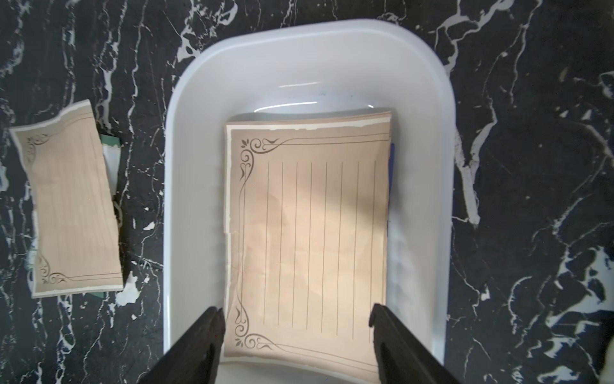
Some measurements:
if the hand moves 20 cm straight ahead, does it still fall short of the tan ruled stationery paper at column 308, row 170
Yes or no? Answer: no
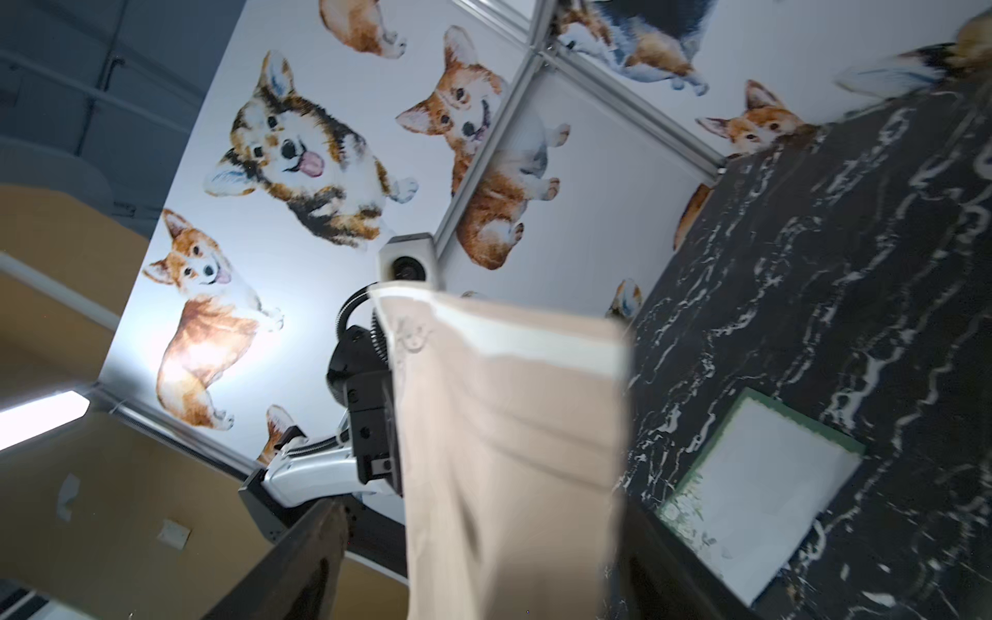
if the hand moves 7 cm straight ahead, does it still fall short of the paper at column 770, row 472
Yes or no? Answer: yes
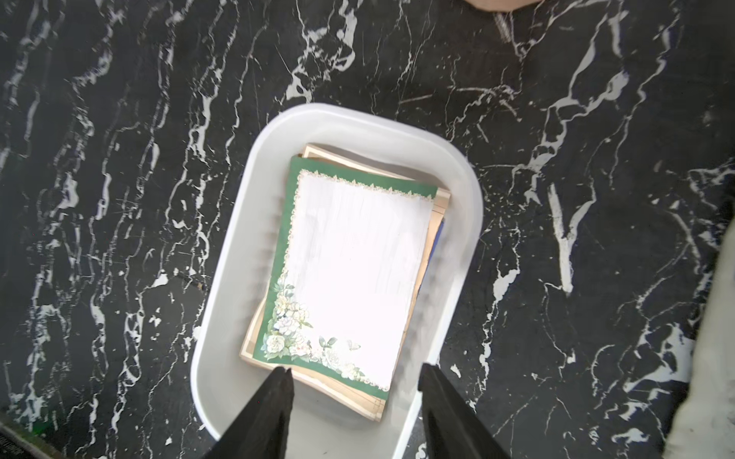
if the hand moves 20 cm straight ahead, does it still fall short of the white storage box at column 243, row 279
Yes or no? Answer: no
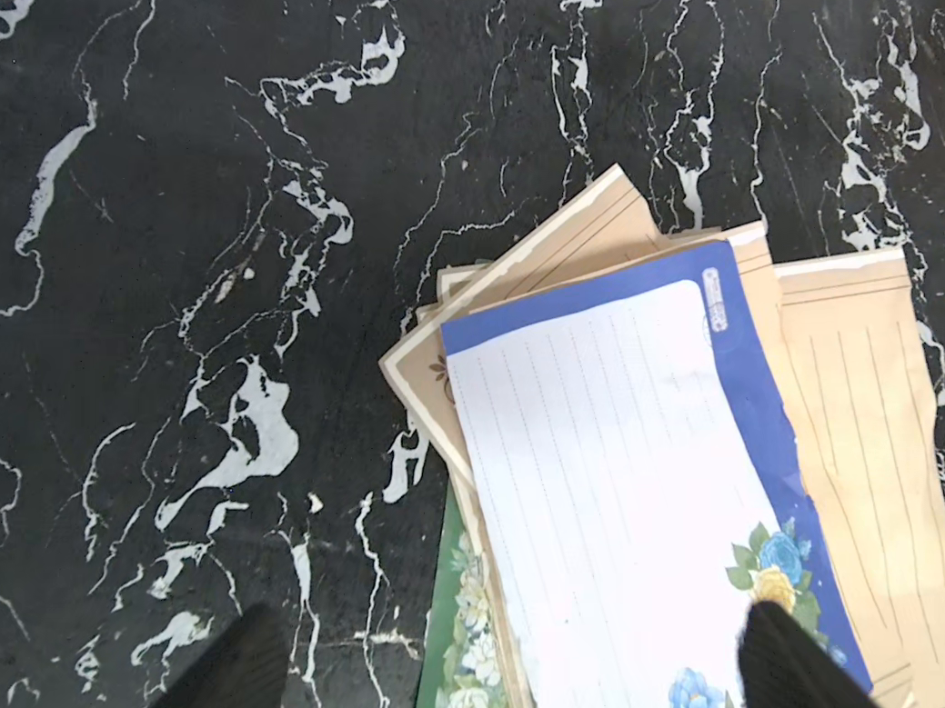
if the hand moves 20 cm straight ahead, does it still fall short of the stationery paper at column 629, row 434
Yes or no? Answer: no
